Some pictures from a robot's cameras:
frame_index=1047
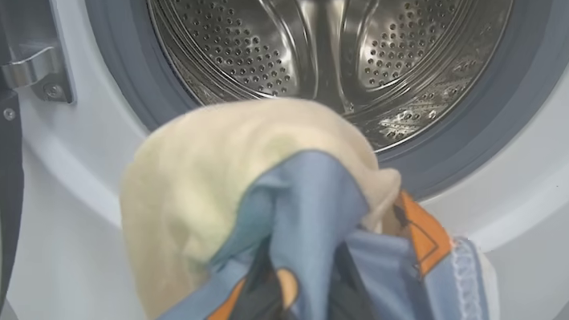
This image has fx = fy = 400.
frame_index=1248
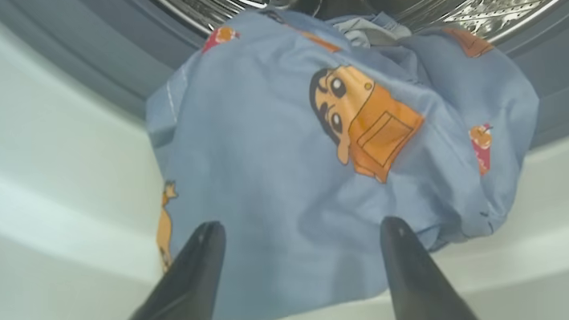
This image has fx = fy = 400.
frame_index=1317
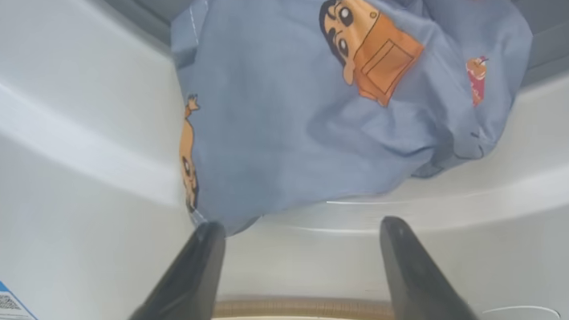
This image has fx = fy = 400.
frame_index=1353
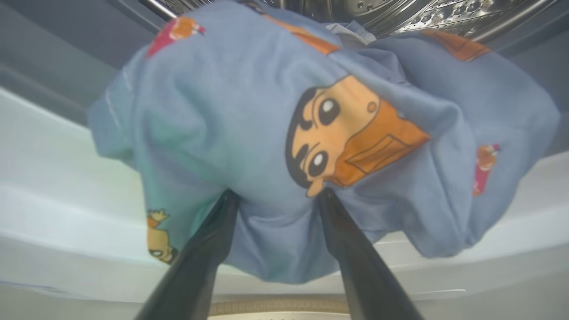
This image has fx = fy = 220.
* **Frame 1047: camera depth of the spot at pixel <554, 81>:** 276mm.
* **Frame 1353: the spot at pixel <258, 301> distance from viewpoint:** 202mm.
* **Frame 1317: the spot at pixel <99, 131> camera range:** 211mm.
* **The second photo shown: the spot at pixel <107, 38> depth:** 171mm.
